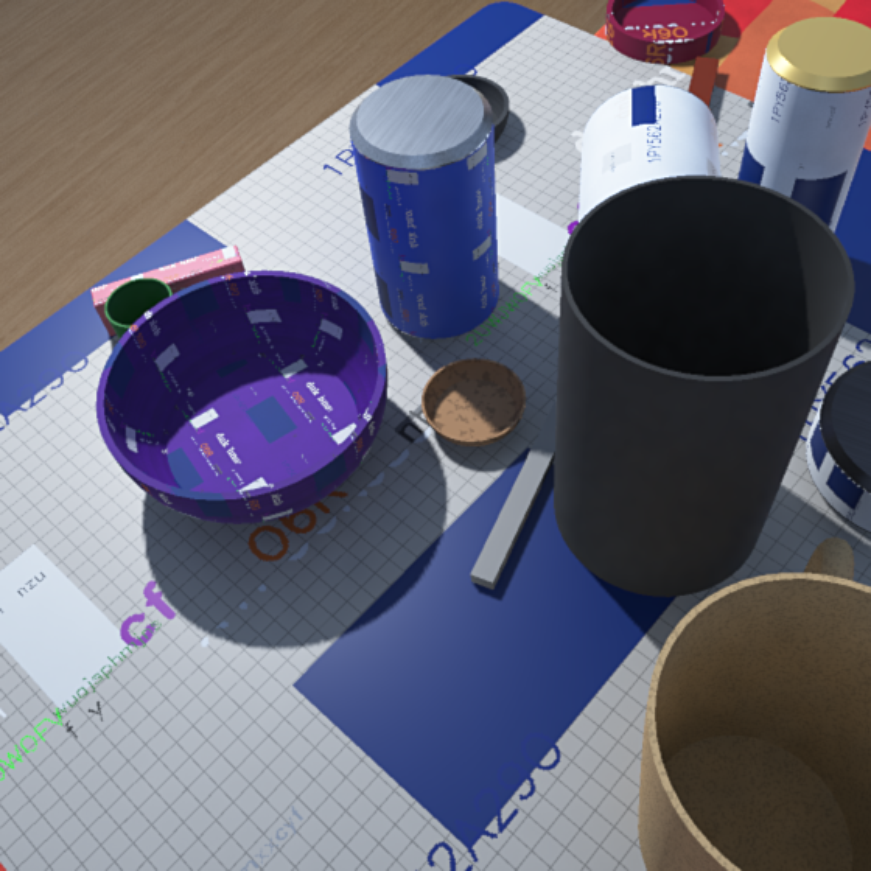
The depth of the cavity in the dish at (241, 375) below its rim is 4.5 centimetres.
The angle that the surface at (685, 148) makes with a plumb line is 68 deg.
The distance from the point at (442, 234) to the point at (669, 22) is 32.3 centimetres.
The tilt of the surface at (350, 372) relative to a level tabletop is 55 deg.
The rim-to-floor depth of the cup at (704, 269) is 15.1 centimetres.
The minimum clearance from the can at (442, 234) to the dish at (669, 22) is 21.4 centimetres.
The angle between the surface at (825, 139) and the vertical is 0 deg.
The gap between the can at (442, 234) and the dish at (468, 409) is 2.3 centimetres.
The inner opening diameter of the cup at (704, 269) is 9.3 centimetres.
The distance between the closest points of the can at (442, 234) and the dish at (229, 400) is 2.6 centimetres.
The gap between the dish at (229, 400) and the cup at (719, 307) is 8.0 centimetres.
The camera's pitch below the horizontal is 54 deg.
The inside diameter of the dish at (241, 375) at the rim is 12.8 centimetres.
